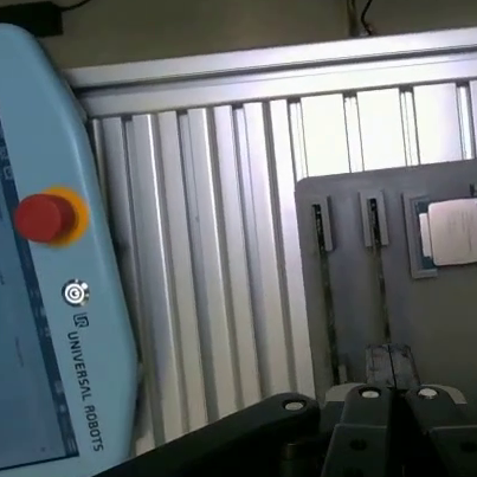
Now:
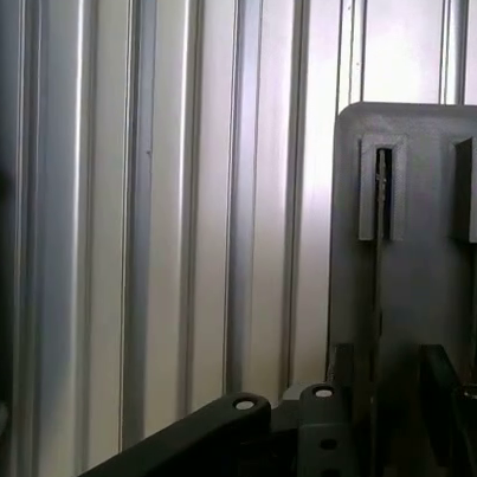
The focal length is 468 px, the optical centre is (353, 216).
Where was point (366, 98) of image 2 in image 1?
[309, 174]
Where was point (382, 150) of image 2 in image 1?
[314, 206]
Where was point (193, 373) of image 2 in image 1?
[236, 337]
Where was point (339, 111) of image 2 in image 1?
[296, 183]
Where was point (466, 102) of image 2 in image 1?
[365, 169]
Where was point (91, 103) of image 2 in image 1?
[163, 198]
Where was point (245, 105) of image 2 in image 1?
[245, 187]
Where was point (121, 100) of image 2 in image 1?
[179, 193]
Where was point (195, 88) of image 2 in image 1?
[217, 181]
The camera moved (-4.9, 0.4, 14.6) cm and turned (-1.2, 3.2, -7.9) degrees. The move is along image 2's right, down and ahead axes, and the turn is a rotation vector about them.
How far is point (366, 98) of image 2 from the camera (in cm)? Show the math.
Same point in image 1: (309, 174)
Lens distortion: small
With the camera's turn undone = (309, 174) rotated by (1.2, -3.2, 7.9) degrees = (289, 156)
Shift in x = 289 − 366 = -77 px
Pixels from centre = 289 − 353 = -64 px
Depth = (focal length × move right − pixels from centre × move ahead) ÷ shift = (468 × (-4.9) − (-64) × 14.6) ÷ (-77) = (-2293.2 − (-934.4)) ÷ (-77) = -1358.8 ÷ (-77) = 17.6 cm
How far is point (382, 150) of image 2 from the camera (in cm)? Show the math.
Same point in image 1: (314, 206)
Lens distortion: small
With the camera's turn undone = (314, 206) rotated by (1.2, -3.2, 7.9) degrees = (290, 189)
Shift in x = 290 − 382 = -92 px
Pixels from centre = 290 − 353 = -63 px
Depth = (focal length × move right − pixels from centre × move ahead) ÷ shift = (468 × (-4.9) − (-63) × 14.6) ÷ (-92) = (-2293.2 − (-919.8)) ÷ (-92) = -1373.4 ÷ (-92) = 14.9 cm
